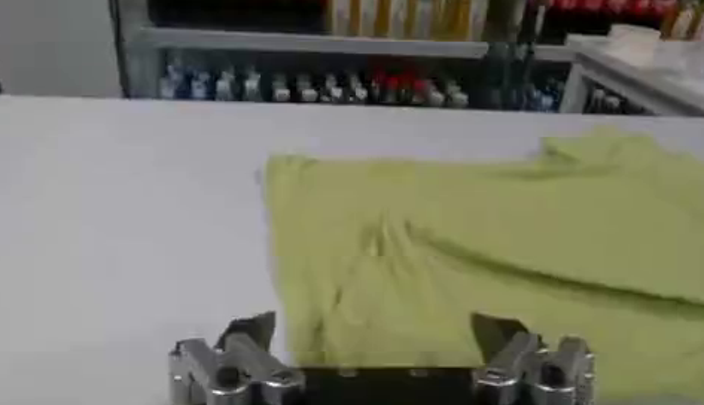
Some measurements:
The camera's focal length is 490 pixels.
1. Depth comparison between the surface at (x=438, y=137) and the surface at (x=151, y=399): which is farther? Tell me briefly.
The surface at (x=438, y=137), it's more distant.
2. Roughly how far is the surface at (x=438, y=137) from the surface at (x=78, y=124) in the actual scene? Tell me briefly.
Straight line: 37.5cm.
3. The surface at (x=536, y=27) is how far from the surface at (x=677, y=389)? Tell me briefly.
Around 113.2cm, point to point.
